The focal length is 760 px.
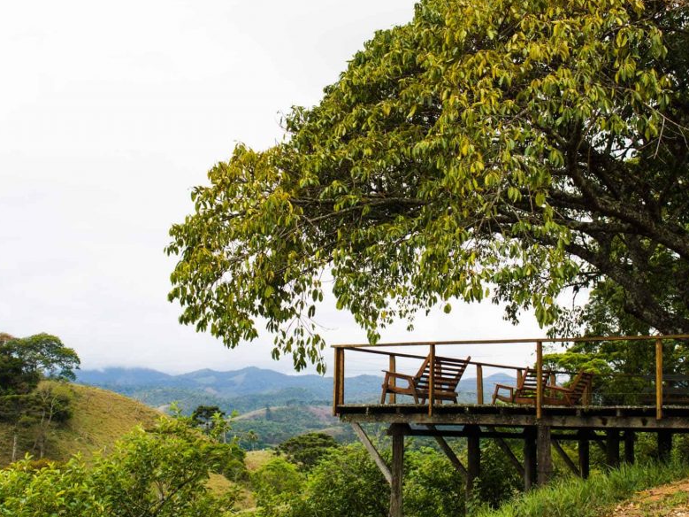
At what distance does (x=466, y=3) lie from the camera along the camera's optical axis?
38.1 feet

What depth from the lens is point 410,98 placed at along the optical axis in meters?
12.1

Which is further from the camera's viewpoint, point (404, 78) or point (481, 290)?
point (404, 78)

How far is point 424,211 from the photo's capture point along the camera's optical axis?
11.9 meters

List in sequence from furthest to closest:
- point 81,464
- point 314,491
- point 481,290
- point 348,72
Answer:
point 314,491, point 348,72, point 81,464, point 481,290

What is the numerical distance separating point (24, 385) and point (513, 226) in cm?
6664

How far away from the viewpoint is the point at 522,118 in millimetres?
10934

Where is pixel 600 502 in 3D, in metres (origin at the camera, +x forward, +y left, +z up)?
(10.48, -3.59, -3.41)

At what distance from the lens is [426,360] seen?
1435 centimetres

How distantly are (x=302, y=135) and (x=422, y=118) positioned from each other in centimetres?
220

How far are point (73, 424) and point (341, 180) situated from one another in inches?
2611

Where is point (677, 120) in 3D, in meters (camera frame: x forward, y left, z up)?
(15.01, -6.66, 2.75)

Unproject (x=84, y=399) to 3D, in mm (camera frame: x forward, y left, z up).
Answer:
(79807, 27230, -14784)

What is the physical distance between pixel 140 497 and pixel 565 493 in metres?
6.47

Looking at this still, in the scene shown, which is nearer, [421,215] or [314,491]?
[421,215]

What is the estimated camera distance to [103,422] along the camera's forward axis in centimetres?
7584

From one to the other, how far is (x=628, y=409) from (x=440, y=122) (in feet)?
18.7

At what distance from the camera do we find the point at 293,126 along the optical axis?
14852 millimetres

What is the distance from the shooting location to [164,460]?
11910 mm

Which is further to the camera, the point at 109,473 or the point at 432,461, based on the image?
the point at 432,461

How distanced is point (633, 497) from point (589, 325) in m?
12.6

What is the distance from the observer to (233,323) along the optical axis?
1276cm

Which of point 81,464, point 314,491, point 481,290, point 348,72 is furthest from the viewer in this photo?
point 314,491
